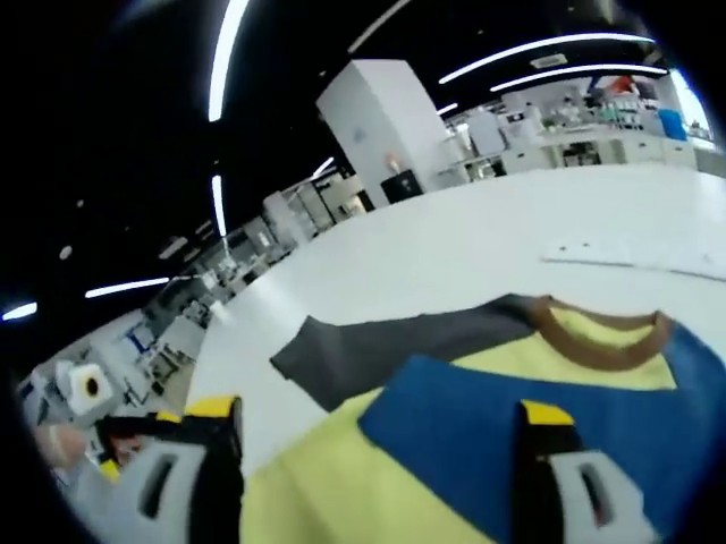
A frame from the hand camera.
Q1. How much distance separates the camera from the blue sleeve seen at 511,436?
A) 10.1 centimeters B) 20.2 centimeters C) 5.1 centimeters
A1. A)

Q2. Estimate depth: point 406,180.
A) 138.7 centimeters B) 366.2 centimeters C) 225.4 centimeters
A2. C)

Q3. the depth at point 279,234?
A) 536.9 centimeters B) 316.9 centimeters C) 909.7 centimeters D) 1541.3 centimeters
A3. A)

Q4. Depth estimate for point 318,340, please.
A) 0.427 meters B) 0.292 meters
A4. B)

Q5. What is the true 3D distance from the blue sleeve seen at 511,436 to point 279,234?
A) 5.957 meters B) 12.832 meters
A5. A)

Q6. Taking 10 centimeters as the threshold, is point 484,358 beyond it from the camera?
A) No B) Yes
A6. B)

